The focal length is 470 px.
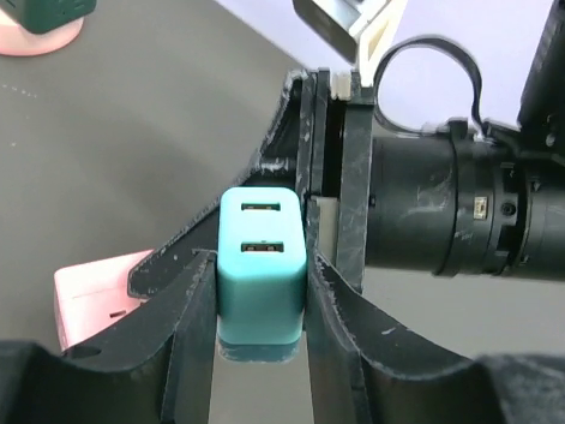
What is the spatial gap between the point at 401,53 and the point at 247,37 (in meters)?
0.15

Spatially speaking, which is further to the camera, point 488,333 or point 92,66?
point 488,333

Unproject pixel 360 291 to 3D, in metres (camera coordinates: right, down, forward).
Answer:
(0.028, 0.029, 0.174)

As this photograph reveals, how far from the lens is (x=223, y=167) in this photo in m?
0.35

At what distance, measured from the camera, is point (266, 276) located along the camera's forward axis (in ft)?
0.42

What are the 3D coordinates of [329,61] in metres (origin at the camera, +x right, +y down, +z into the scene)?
(0.045, -0.145, 0.454)

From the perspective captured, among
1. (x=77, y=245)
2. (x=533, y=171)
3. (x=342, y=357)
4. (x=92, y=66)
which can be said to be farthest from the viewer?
(x=92, y=66)

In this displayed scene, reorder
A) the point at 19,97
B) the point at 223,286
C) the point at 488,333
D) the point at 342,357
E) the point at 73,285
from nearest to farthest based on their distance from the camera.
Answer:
the point at 342,357 < the point at 223,286 < the point at 73,285 < the point at 19,97 < the point at 488,333

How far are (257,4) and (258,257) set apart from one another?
15.95 inches

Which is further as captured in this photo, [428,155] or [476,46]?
[476,46]

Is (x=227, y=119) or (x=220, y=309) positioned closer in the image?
(x=220, y=309)

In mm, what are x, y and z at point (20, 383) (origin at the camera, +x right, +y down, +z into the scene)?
(-21, 14, 36)

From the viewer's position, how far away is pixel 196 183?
330mm

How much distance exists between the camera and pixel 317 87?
0.596 feet

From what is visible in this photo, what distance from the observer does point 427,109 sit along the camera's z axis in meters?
0.48

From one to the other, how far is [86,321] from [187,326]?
5.26 inches

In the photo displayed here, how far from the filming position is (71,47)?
34.0 cm

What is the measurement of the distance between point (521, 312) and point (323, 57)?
0.29 meters

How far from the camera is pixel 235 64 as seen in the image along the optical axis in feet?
1.32

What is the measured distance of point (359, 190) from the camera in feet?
0.56

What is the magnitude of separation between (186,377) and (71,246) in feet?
0.69

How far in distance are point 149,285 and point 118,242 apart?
0.09 meters

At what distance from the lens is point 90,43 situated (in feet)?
1.15
